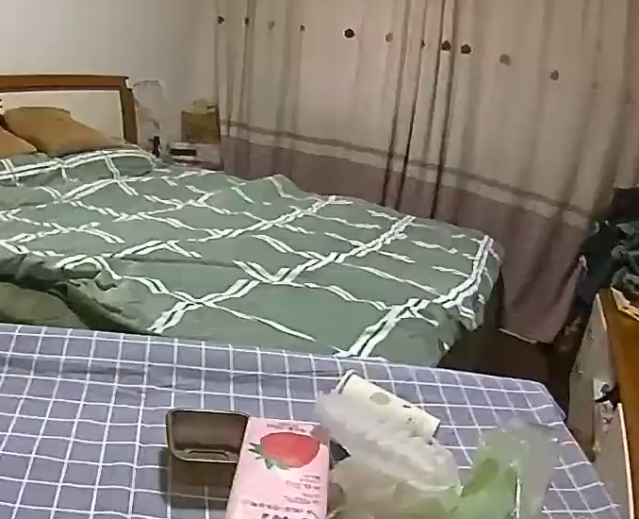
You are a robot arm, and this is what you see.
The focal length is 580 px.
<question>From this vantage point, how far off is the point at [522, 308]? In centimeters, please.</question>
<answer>The point at [522, 308] sits about 309.0 cm away.</answer>
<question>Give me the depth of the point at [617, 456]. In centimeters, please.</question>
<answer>Maybe 104.1 cm.</answer>
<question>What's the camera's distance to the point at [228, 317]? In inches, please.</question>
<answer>Depth: 43.9 in.</answer>
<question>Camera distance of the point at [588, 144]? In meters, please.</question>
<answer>2.870 m or so.</answer>
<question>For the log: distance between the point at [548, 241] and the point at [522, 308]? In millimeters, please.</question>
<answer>My estimate is 394 mm.</answer>
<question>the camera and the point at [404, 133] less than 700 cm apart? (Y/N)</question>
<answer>Y</answer>
